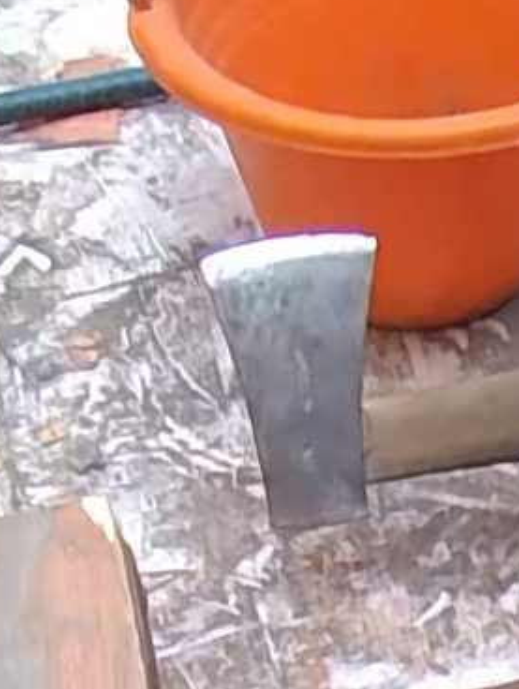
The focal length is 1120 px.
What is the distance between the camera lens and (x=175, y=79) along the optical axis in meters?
0.480

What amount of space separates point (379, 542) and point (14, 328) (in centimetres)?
24.0

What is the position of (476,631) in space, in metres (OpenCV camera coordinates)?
(0.091, 0.120, 0.465)

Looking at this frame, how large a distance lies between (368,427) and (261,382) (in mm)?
44

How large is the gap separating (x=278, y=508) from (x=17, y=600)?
0.106 m

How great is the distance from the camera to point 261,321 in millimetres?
430

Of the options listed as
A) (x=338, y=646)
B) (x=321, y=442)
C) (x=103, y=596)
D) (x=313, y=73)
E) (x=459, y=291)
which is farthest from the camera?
(x=313, y=73)

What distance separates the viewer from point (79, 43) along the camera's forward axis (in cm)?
81.0

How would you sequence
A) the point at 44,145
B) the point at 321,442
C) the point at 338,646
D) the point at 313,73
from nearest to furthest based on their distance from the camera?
the point at 321,442, the point at 338,646, the point at 313,73, the point at 44,145

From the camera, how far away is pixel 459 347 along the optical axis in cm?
57.4

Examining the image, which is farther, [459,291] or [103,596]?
[459,291]

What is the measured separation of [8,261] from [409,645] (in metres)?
0.330

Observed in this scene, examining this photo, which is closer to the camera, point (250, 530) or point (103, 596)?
point (103, 596)

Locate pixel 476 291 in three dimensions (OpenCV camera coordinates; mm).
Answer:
(108, -26, 558)

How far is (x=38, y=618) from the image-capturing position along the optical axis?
350 mm

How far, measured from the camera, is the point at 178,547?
507mm

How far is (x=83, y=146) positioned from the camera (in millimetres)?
722

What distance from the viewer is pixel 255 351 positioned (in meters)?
0.428

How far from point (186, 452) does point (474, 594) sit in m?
0.154

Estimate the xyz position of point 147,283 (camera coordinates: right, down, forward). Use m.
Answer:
(-0.063, -0.034, 0.630)

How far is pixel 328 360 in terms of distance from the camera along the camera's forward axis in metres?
0.425

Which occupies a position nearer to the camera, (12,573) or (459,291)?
(12,573)

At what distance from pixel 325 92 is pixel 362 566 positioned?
0.266 meters
